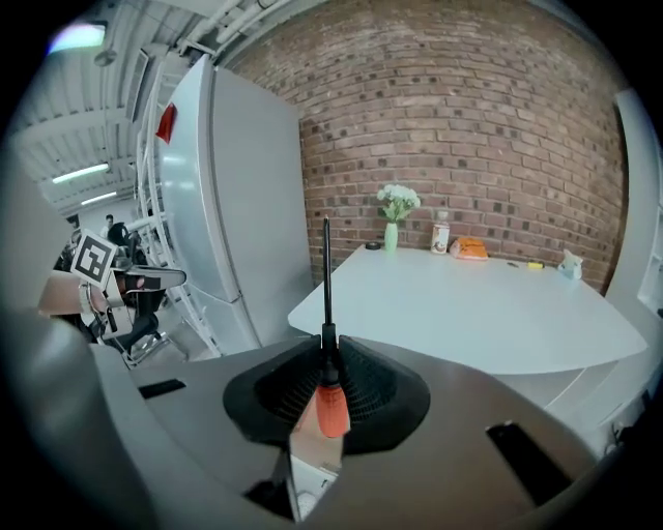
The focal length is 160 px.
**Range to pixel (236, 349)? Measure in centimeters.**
65.8 centimeters

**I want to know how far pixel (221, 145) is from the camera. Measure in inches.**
13.8 inches

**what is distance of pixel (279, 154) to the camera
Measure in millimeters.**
590 millimeters

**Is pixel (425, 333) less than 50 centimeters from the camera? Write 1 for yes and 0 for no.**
1

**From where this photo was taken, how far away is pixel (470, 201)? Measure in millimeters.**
533 millimeters

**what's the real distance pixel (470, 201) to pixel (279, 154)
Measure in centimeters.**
87.2 centimeters

